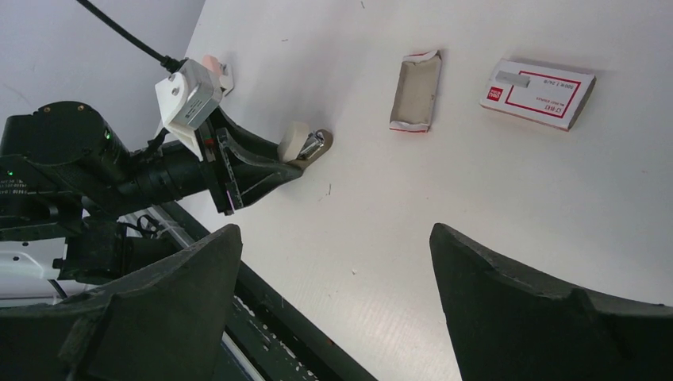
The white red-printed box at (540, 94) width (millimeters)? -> 39 millimeters
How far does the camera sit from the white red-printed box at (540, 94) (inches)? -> 9.7 inches
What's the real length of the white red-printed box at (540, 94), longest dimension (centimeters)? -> 6.9 centimeters
